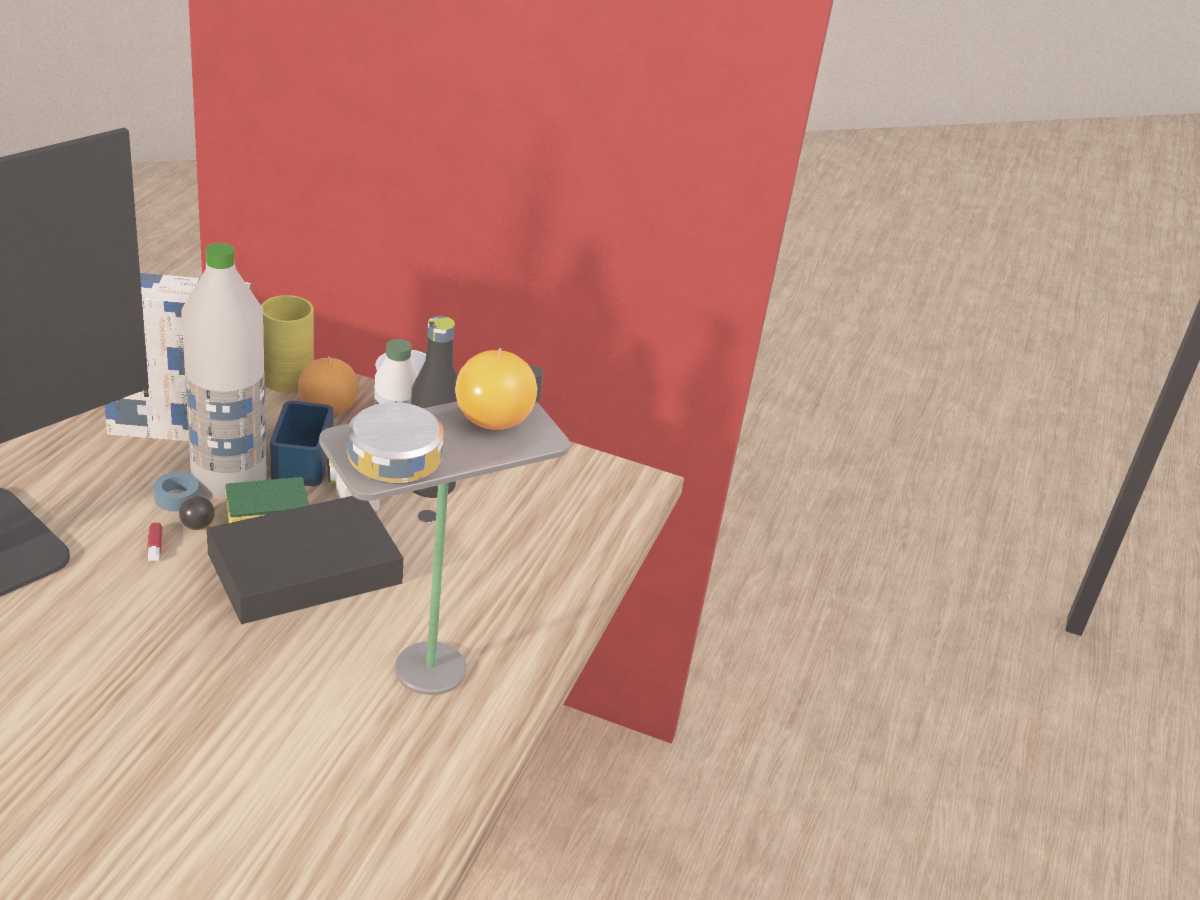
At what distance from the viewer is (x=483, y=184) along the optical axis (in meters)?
2.073

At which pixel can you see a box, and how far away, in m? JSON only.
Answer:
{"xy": [303, 557], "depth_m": 1.589}

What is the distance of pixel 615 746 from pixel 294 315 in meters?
1.017

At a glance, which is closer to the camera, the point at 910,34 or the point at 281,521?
the point at 281,521

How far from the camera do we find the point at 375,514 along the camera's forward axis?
1.662 metres

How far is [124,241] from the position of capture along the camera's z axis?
1.532 metres

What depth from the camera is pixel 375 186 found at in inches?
84.26

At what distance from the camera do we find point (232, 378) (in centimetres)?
161.7

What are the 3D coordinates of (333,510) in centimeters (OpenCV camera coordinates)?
(-30.5, 6.9, 165.9)

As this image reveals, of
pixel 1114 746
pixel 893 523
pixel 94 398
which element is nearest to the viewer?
pixel 94 398

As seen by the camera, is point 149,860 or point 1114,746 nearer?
point 149,860

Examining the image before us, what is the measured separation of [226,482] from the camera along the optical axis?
169.9 centimetres

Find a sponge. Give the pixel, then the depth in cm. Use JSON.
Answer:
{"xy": [264, 497], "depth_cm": 167.4}

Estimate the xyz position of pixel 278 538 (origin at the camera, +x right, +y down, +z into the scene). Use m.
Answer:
(-0.357, 0.098, 1.609)

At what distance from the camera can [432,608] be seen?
1471mm

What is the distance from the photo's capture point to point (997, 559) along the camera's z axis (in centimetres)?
306.9

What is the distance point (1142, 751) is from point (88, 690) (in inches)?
77.07

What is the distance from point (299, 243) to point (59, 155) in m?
0.823

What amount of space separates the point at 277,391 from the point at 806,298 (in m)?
2.238
